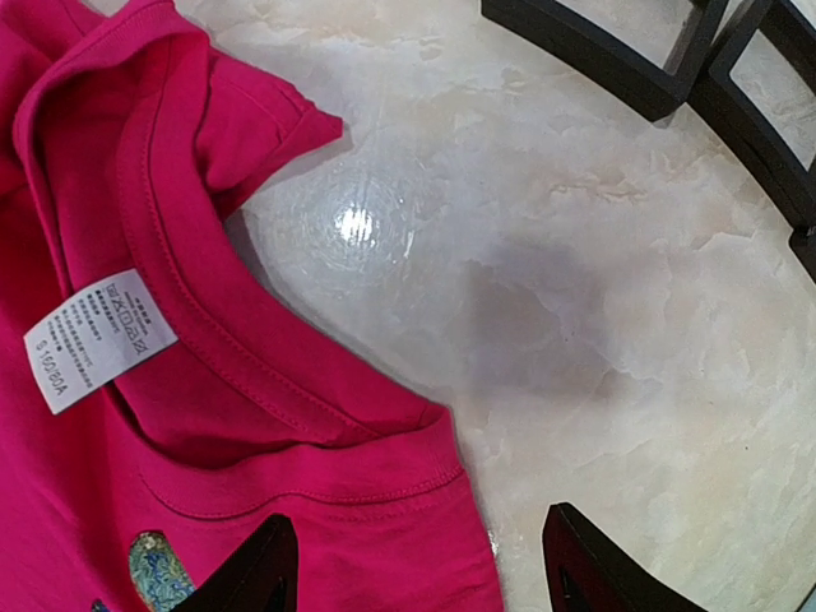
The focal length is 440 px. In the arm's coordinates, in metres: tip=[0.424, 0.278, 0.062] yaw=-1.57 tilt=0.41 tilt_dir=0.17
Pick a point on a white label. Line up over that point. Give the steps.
White label: at (100, 338)
Where the gripper would land: (422, 480)
Error right in the picture ≈ -0.080 m
Error up in the picture ≈ 0.046 m
Picture right, in the arm's axes = (cos(yaw), sin(yaw)) = (cos(-1.57), sin(-1.57)) = (0.001, -1.000)
Picture up, in the arm's axes = (-sin(yaw), cos(yaw)) = (1.000, 0.001)
Move = error right · picture right + error up · picture up = -0.080 · (0.001, -1.000) + 0.046 · (1.000, 0.001) = (0.046, 0.080) m
Target = tip + move = (0.424, 0.278) + (0.046, 0.080) = (0.470, 0.358) m
Distance to move = √(0.046² + 0.080²) = 0.092 m
Already lined up (within 0.02 m)? 0.092 ≥ 0.02, so no
